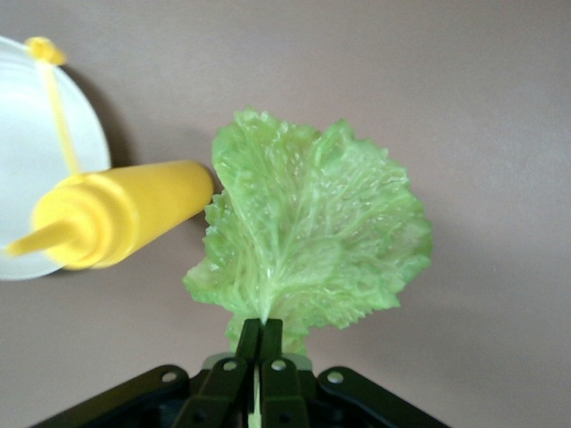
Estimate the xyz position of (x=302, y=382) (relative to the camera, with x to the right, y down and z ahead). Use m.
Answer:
(0.005, 0.056, 0.114)

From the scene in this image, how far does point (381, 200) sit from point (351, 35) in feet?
0.553

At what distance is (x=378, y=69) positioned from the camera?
26.9 centimetres

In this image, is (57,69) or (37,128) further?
(37,128)

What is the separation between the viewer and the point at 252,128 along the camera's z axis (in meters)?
0.162

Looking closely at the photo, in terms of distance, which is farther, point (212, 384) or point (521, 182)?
point (521, 182)

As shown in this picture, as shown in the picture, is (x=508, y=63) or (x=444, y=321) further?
(x=444, y=321)

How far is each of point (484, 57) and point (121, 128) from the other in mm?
296

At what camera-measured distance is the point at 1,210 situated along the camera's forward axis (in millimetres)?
303

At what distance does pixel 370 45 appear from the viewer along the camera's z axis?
0.874ft

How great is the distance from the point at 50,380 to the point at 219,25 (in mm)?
372

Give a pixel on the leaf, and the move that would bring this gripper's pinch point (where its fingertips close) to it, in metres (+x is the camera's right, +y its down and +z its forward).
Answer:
[311,241], offset (0.022, -0.048, -0.005)

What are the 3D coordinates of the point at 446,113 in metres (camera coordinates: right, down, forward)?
(0.126, -0.081, 0.273)

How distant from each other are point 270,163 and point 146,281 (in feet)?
0.702

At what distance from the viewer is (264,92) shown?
0.910ft

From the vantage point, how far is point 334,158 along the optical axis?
16.1cm

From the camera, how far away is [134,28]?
0.897 feet

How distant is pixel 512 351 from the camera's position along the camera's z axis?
309 millimetres
